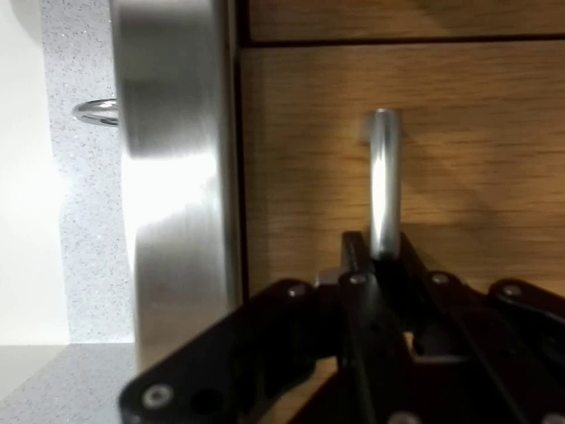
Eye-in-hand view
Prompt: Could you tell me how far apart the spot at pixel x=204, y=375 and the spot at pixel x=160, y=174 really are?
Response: 7.4 cm.

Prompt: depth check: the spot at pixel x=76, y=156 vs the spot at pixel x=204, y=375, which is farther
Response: The spot at pixel x=76, y=156.

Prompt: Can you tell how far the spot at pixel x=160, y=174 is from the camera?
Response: 14.2 cm.

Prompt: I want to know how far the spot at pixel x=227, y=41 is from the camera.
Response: 14.0 cm.

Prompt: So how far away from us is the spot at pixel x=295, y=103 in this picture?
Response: 15.9 cm.

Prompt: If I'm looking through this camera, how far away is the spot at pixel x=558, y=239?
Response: 17.1 cm.

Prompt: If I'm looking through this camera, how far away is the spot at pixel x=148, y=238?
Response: 14.6 cm.

